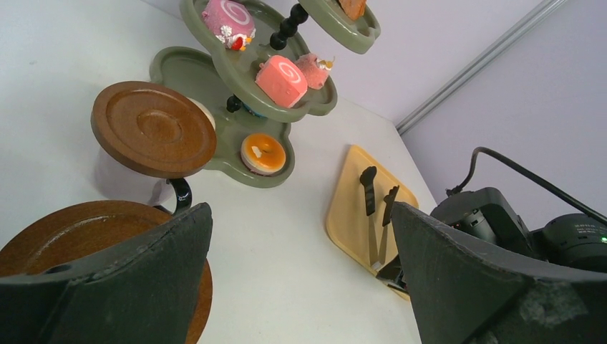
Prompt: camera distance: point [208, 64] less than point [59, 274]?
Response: no

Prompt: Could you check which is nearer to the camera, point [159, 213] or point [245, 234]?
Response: point [159, 213]

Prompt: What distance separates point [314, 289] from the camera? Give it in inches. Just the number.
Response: 16.1

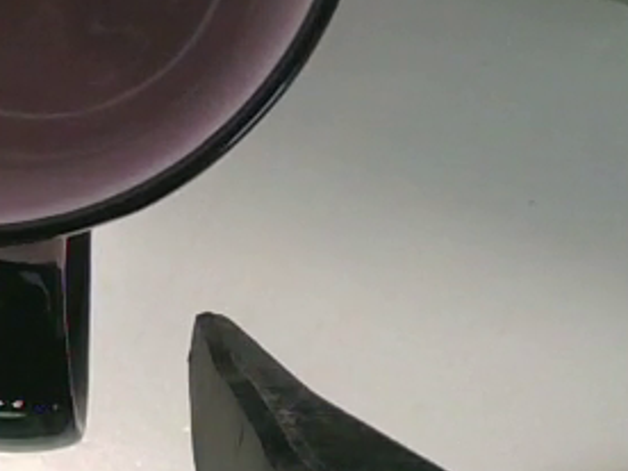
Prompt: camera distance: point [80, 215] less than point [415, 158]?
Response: yes

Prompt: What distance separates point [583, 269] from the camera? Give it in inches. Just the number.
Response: 8.5

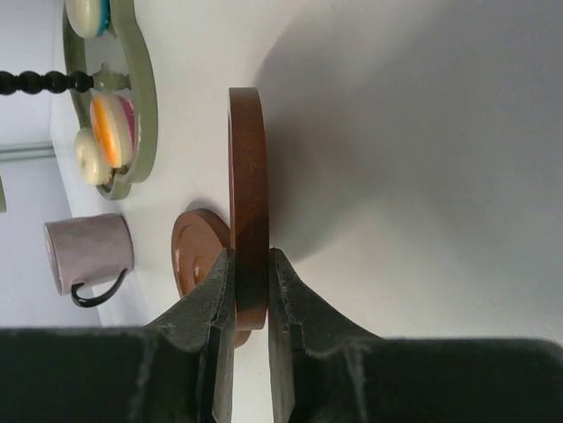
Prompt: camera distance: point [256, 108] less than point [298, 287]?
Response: no

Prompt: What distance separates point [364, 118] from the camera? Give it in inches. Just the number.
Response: 6.1

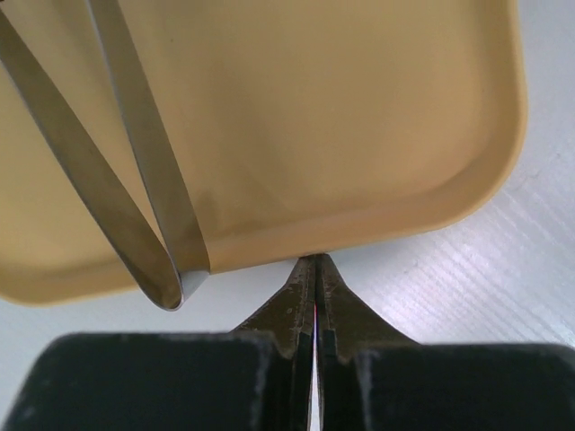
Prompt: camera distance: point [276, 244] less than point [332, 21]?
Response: no

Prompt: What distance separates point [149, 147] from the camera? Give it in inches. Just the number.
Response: 5.7

